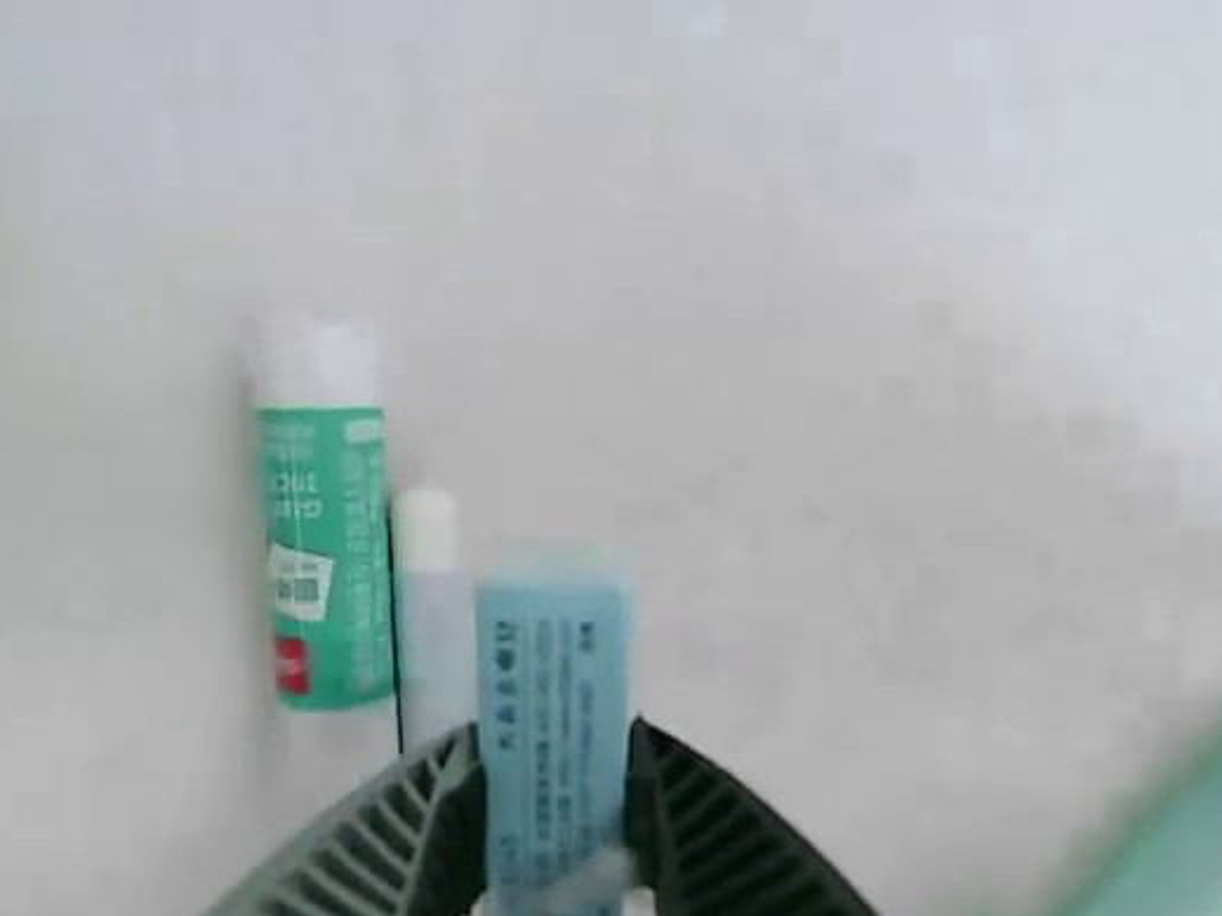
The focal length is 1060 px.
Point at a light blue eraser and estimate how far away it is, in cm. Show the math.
Position in the image: (554, 629)
Edge pixels: (488, 826), (620, 826)
Size in pixels = 620 - 488 = 132 px
Physical size ≈ 1.5 cm
Depth = focal length × physical size / size in pixels = 1060 × 1.5 / 132 = 12.0 cm
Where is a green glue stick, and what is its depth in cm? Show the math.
Position in the image: (319, 399)
Edge pixels: (312, 319), (340, 709)
Size in pixels = √((340 - 312)² + (709 - 319)²) = 391 px
Physical size ≈ 6.2 cm
Depth = focal length × physical size / size in pixels = 1060 × 6.2 / 391 = 16.8 cm
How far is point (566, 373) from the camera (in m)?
0.178
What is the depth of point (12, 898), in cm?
19.3
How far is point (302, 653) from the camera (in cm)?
16.9
